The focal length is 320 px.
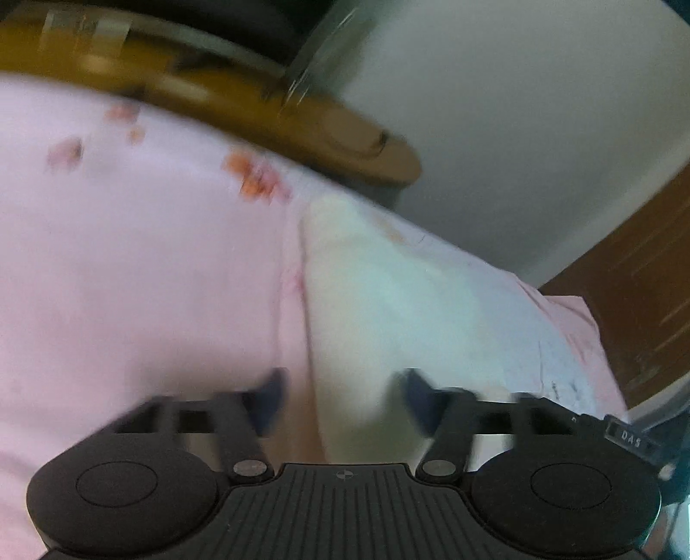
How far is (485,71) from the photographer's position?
739mm

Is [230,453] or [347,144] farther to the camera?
[347,144]

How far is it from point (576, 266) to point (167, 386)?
6.141ft

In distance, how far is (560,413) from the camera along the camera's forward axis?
0.076m

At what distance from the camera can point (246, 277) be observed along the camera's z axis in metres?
0.179

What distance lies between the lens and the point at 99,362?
0.344ft

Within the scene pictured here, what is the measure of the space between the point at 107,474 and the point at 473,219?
1346 mm

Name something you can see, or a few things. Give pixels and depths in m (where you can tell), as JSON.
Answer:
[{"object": "pale mint folded cloth", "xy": [388, 293]}, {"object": "brown wooden panel", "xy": [638, 280]}, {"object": "pink floral bedsheet", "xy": [130, 280], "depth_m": 0.134}]

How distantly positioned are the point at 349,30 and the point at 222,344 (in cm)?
78.2

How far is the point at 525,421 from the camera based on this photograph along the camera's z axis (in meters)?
0.077

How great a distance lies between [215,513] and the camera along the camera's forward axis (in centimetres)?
4.9

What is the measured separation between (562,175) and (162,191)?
140.3 cm

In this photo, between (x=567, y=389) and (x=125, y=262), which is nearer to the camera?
(x=125, y=262)

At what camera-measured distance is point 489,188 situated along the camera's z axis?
1.098m

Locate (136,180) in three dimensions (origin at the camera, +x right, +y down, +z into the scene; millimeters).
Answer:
(-130, -73, 160)

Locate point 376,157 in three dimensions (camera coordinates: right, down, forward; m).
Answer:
(0.074, -0.338, 0.726)

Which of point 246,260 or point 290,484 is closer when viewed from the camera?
point 290,484

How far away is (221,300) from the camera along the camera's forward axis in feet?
0.533
